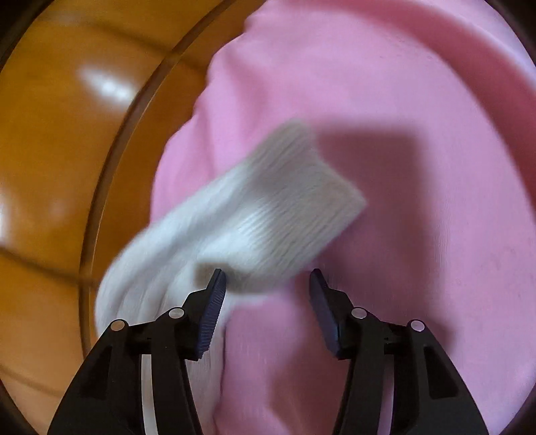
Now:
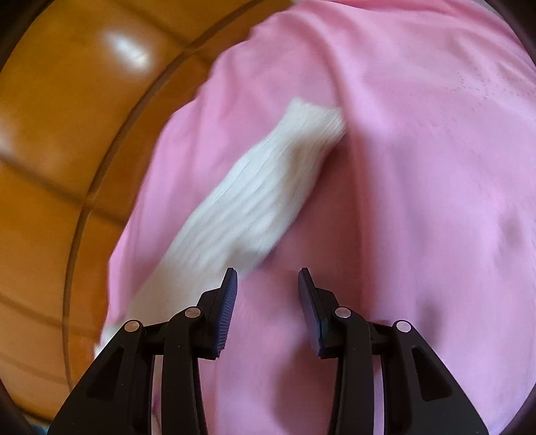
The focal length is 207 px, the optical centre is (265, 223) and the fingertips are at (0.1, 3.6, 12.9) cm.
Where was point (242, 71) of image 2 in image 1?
[255, 62]
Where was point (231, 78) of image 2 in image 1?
[242, 75]
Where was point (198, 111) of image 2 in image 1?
[204, 132]
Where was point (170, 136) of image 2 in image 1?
[170, 175]
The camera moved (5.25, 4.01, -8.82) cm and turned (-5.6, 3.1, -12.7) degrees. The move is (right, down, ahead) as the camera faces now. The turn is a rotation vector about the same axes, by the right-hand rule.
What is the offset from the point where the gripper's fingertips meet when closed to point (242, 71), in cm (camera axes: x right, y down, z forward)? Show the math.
In image 1: (255, 62)
Lens distortion: too large to triangulate
Estimated depth ≈ 22.7 cm
Right of the camera ≈ -3.3 cm
Down from the camera ≈ -21.1 cm
Offset = (right, down, depth) - fingertips = (-3.3, -21.1, 22.7) - (0.1, 3.6, 12.9) = (-3.4, -24.7, 9.8) cm
If I closed now, would that point be between the fingertips? no
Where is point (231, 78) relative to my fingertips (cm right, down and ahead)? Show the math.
In image 1: (242, 75)
Lens distortion: too large to triangulate
Estimated depth ≈ 23.3 cm
Right of the camera ≈ -4.7 cm
Down from the camera ≈ -20.3 cm
Offset = (right, down, depth) - fingertips = (-4.7, -20.3, 23.3) - (0.1, 3.6, 12.9) = (-4.8, -23.9, 10.4) cm
If I closed now, would that point be between the fingertips? no
